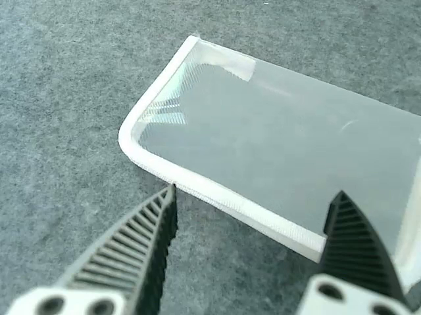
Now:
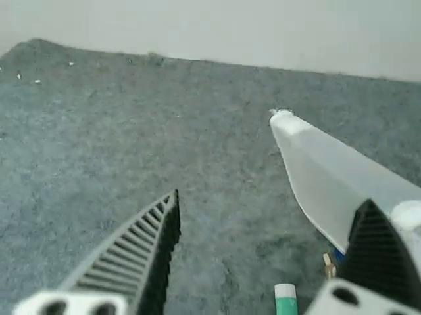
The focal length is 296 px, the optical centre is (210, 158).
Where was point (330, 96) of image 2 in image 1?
out of view
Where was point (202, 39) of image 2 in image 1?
out of view
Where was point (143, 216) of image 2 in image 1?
on the gripper
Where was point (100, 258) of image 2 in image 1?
on the gripper
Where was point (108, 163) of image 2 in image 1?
[153, 45]
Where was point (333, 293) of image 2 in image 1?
on the gripper
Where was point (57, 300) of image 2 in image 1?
on the gripper
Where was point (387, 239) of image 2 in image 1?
on the gripper
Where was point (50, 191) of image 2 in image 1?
[68, 63]
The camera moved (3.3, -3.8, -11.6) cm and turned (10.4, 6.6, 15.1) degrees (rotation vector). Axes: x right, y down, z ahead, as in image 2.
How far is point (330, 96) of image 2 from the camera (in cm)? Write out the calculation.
Same point in image 1: out of view, so can't triangulate
Estimated depth ≈ 47.7 cm
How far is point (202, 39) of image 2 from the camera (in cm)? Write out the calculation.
Same point in image 1: out of view, so can't triangulate
Estimated depth ≈ 51.9 cm
